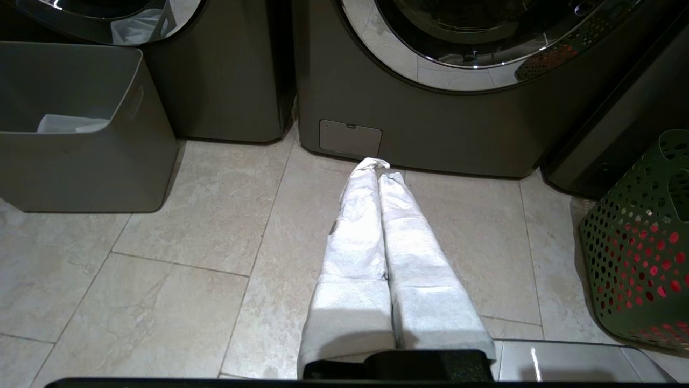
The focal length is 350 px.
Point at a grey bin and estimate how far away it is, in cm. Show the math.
Position in the image: (97, 171)
Edges: (88, 45), (88, 212)
Span in pixels = 212 - 45 = 167 px
True span ~ 37.1 cm
Depth = focal length * true span / span in pixels = 350 * 37.1 / 167 = 77.8 cm
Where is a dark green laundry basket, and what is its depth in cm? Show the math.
Position in the image: (635, 228)
Edges: (634, 164), (634, 340)
Span in pixels = 340 - 164 = 176 px
True span ~ 36.7 cm
Depth = focal length * true span / span in pixels = 350 * 36.7 / 176 = 73.0 cm
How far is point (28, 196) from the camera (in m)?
0.785
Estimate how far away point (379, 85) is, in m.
0.766
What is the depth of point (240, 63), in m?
0.776
